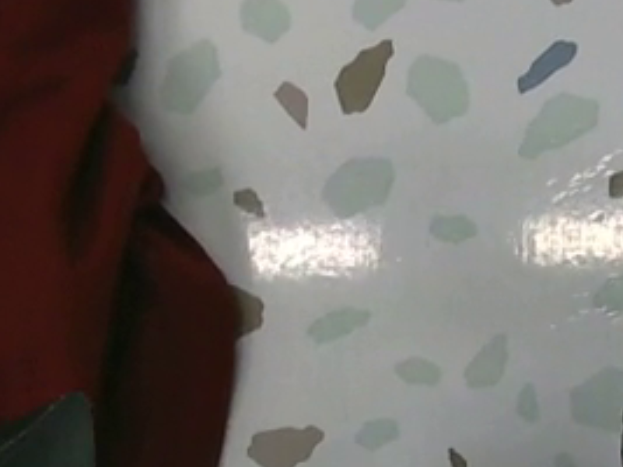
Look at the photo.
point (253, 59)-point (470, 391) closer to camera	Point (470, 391).
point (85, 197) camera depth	23.9 cm.
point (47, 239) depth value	23.1 cm.
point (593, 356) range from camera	20.6 cm.
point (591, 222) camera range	21.0 cm.
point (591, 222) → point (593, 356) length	3.1 cm.
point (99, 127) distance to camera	24.5 cm.
